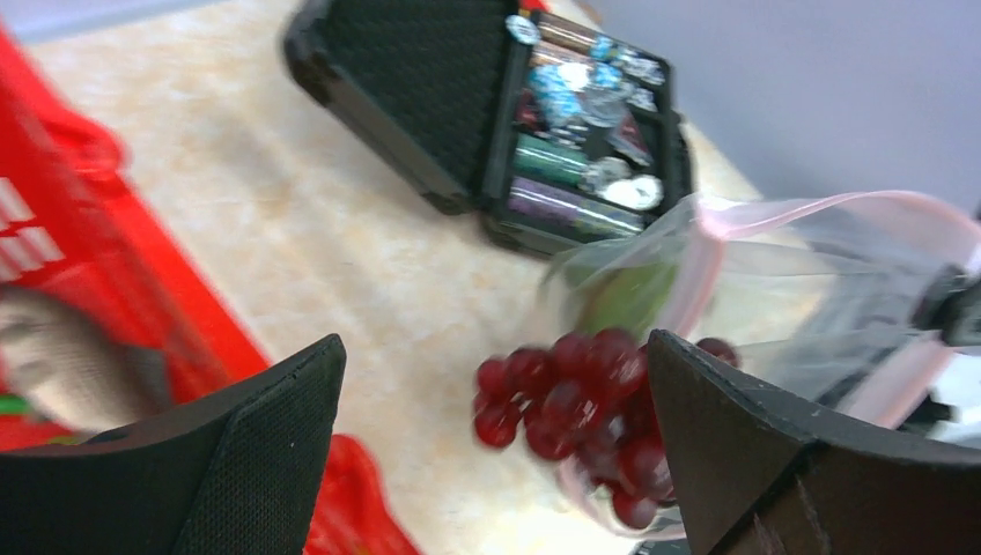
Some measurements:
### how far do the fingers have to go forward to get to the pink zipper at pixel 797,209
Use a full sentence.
The pink zipper at pixel 797,209 lies ahead of the gripper tips, along the gripper axis, by 1.4 inches.

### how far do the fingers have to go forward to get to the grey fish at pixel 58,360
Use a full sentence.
The grey fish at pixel 58,360 lies ahead of the gripper tips, along the gripper axis, by 3.3 inches.

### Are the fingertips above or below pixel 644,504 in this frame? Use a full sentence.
The fingertips appear above pixel 644,504 in the frame.

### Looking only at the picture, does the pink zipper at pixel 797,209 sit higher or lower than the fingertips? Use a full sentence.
In the picture, the pink zipper at pixel 797,209 appears higher than the fingertips.

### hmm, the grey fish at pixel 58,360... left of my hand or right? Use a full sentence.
Measured against the claw, the grey fish at pixel 58,360 lies left.

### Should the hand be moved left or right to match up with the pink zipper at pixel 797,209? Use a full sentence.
Relative to the end effector, the pink zipper at pixel 797,209 falls on the right.

